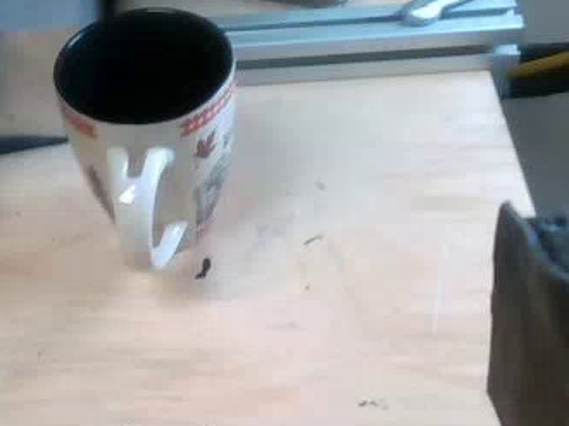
(1) In this image, is the mug narrower than 10 cm?
Solution: yes
(2) Sanity check: how long is the mug really, in centimeters? A rough figure will do. Just the number.
Solution: 11
